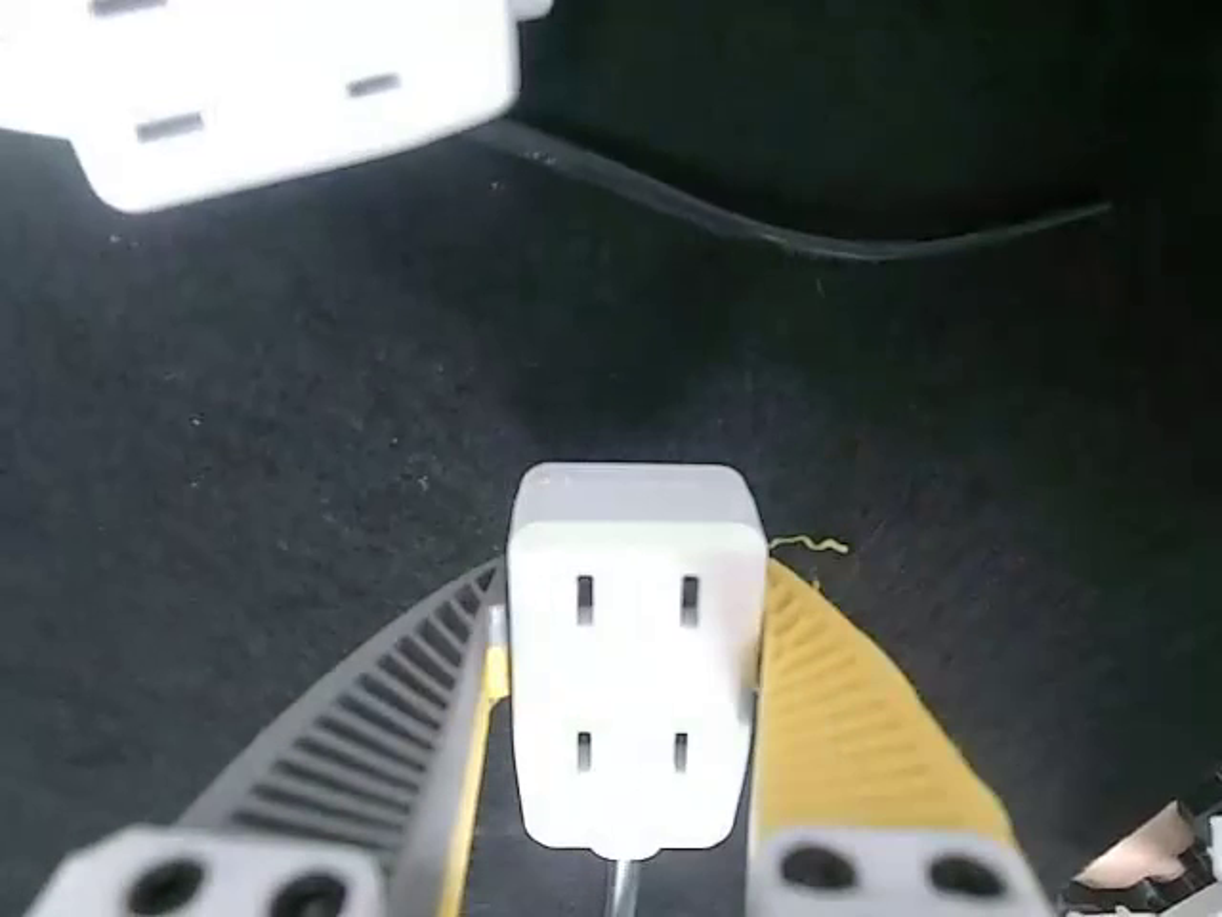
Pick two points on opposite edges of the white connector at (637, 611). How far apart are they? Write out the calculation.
Actual size ≈ 6.2 cm
Edges: (637, 465), (637, 858)
Apparent size = 858 - 465 = 393 px
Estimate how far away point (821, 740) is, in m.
0.094
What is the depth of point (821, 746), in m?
0.093
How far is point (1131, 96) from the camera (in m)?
0.129
